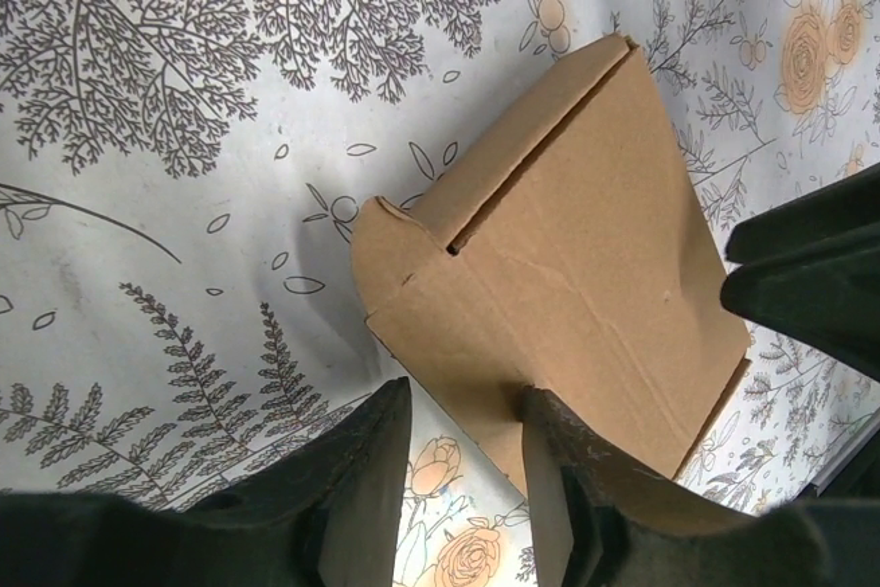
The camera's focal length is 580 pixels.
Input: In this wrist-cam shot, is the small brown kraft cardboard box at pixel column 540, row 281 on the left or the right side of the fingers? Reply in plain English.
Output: To bring the tool in line with the small brown kraft cardboard box at pixel column 540, row 281, nudge it right.
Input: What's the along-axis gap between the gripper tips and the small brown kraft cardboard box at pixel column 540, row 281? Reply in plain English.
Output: To be level with the small brown kraft cardboard box at pixel column 540, row 281, the gripper must still advance 20 mm.
